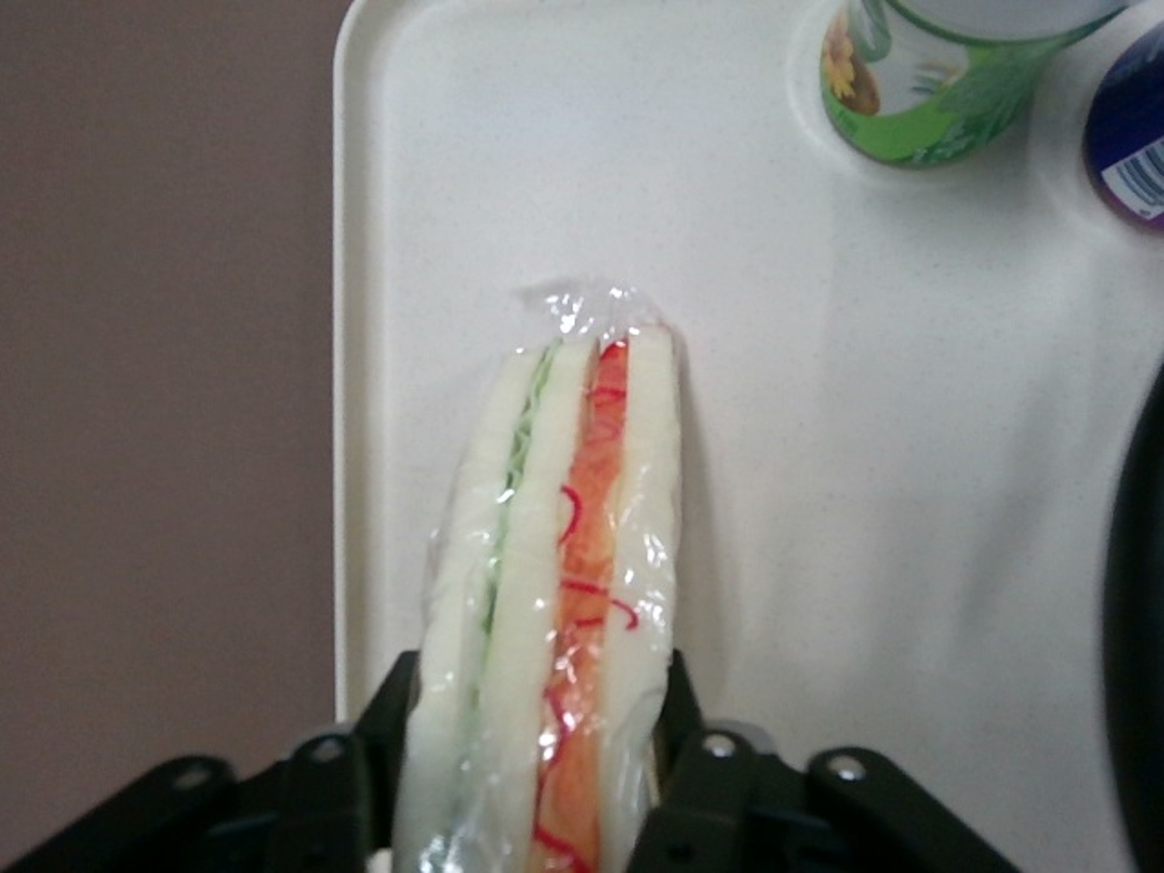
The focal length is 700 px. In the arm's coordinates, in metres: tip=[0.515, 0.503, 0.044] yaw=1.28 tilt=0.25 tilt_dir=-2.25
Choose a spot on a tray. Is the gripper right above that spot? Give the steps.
Tray: at (923, 350)
Going straight down, the gripper lands at: (546, 678)
Error right in the picture: about 0.088 m
Error up in the picture: about 0.073 m
Picture right, in the arm's axes = (cos(yaw), sin(yaw)) = (cos(1.28), sin(1.28)) = (0.287, 0.958)
Picture up, in the arm's axes = (-sin(yaw), cos(yaw)) = (-0.958, 0.287)
Move = error right * picture right + error up * picture up = 0.088 * (0.287, 0.958) + 0.073 * (-0.958, 0.287) = (-0.045, 0.105) m
Goal = tip + move = (0.515, 0.503) + (-0.045, 0.105) = (0.470, 0.608) m
Distance to move = sqrt((-0.045)^2 + 0.105^2) = 0.114 m
Lined up (within 0.02 m)? 0.114 >= 0.02, so no
